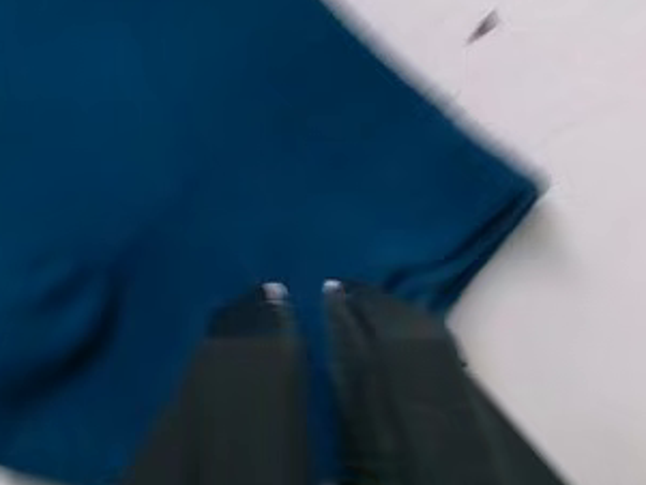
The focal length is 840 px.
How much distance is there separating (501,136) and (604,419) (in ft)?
0.17

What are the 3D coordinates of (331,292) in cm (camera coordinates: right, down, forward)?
(0.1, 0.6, 9.9)

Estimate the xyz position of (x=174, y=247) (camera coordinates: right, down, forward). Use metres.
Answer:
(-0.025, 0.001, 0.142)

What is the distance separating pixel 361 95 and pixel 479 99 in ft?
0.07

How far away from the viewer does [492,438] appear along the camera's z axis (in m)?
0.07

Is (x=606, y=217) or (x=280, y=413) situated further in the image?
(x=606, y=217)

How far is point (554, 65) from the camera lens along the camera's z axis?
16.1cm

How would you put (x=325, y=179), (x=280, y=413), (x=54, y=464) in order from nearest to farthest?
(x=280, y=413) < (x=54, y=464) < (x=325, y=179)

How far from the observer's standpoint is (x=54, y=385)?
0.408ft

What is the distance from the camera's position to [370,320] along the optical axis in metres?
0.08

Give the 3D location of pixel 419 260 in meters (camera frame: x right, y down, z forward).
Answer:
(0.015, 0.003, 0.138)

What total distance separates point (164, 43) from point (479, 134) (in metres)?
0.06

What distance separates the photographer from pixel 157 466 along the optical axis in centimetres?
6.7

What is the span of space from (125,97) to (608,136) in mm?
89

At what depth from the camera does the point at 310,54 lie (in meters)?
0.16

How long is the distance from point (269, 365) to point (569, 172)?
0.09 meters

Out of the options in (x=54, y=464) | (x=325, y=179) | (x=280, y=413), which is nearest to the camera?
(x=280, y=413)

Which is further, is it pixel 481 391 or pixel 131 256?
pixel 131 256

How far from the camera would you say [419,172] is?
146 mm

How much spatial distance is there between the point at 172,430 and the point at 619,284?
0.301ft

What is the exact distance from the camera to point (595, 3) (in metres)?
0.17

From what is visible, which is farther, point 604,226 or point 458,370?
point 604,226

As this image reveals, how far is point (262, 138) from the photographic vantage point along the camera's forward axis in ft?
0.50
